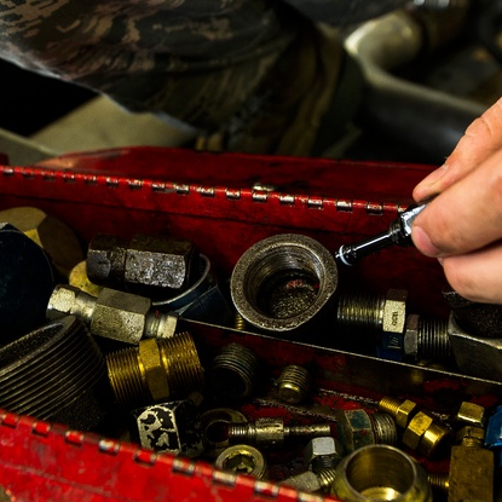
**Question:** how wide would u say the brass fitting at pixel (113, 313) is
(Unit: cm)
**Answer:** The brass fitting at pixel (113, 313): about 2.2cm.

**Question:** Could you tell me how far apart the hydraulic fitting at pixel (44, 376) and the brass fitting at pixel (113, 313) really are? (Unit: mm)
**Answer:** About 53mm, straight-line.

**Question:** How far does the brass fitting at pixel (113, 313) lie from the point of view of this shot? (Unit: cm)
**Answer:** 41.3cm.

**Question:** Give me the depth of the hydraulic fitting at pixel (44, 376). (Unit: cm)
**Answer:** 37.2cm or so.

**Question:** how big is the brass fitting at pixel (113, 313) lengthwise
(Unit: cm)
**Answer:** 5.8cm, roughly.

